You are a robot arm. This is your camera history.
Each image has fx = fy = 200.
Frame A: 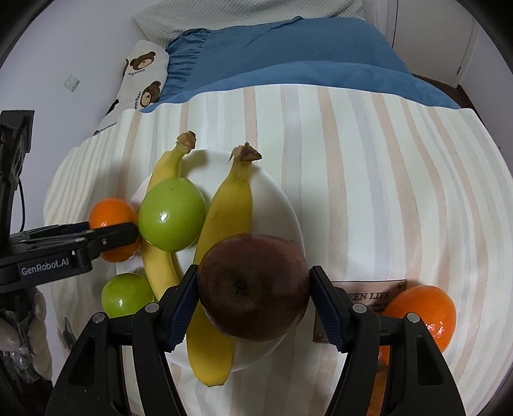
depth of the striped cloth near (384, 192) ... 11.3 centimetres
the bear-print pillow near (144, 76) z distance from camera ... 66.9 centimetres
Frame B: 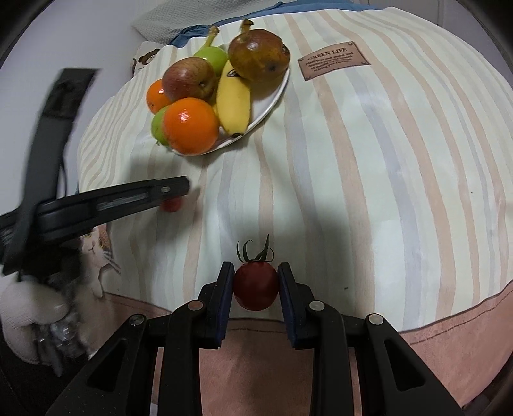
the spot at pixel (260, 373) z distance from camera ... 13.3 centimetres
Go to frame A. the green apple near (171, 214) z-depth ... 12.1 centimetres
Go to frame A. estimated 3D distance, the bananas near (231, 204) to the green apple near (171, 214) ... 4.0 centimetres
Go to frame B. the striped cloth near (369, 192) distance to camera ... 11.5 centimetres
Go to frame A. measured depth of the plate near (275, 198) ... 13.2 centimetres
